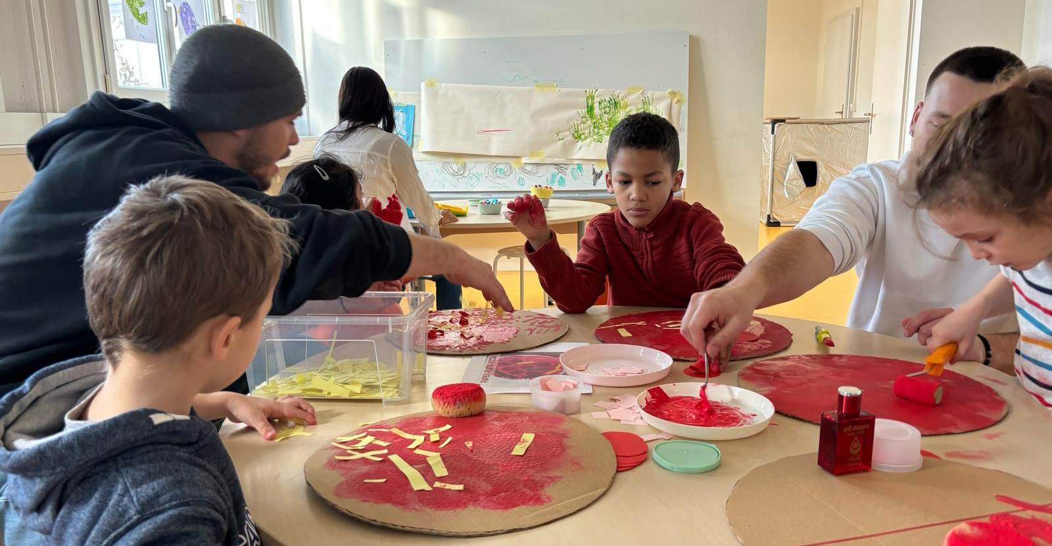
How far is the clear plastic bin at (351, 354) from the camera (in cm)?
129.8
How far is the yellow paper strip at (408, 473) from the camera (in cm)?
92.9
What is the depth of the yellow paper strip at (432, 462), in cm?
96.0
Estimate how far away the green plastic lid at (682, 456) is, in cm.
97.4
